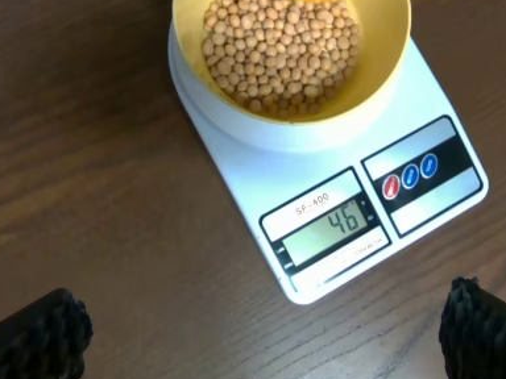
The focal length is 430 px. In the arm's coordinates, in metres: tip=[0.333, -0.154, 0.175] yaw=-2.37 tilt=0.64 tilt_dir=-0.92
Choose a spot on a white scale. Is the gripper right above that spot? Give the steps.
White scale: at (339, 204)
Going straight down, the gripper lands at: (238, 266)
Gap right in the image ≈ 0.060 m
Gap up in the image ≈ 0.039 m
Image right, in the arm's axes = (cos(yaw), sin(yaw)) = (cos(-2.37), sin(-2.37)) = (-0.717, -0.697)
Image up, in the arm's axes = (-sin(yaw), cos(yaw)) = (0.697, -0.717)
Move = gap right * image right + gap up * image up = 0.060 * (-0.717, -0.697) + 0.039 * (0.697, -0.717) = (-0.016, -0.070) m
Target = tip + move = (0.333, -0.154) + (-0.016, -0.070) = (0.317, -0.224) m
Length of the move = sqrt((-0.016)^2 + (-0.070)^2) = 0.072 m
Lined up (within 0.02 m)? 0.072 >= 0.02, so no
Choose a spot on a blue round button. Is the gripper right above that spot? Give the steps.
Blue round button: at (430, 161)
Going straight down, the gripper lands at: (238, 266)
Gap right in the image ≈ 0.119 m
Gap up in the image ≈ 0.067 m
Image right, in the arm's axes = (cos(yaw), sin(yaw)) = (cos(-2.37), sin(-2.37)) = (-0.717, -0.697)
Image up, in the arm's axes = (-sin(yaw), cos(yaw)) = (0.697, -0.717)
Move = gap right * image right + gap up * image up = 0.119 * (-0.717, -0.697) + 0.067 * (0.697, -0.717) = (-0.039, -0.131) m
Target = tip + move = (0.333, -0.154) + (-0.039, -0.131) = (0.294, -0.285) m
Length of the move = sqrt((-0.039)^2 + (-0.131)^2) = 0.137 m
Lined up (within 0.02 m)? 0.137 >= 0.02, so no
